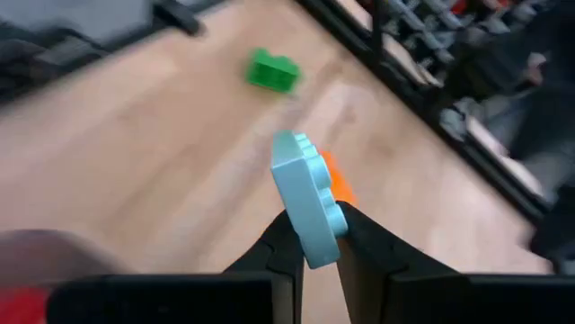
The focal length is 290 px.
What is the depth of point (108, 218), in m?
0.215
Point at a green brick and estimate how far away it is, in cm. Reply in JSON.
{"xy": [272, 70], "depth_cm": 34.7}
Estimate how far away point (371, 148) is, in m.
0.423
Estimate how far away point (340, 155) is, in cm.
38.1
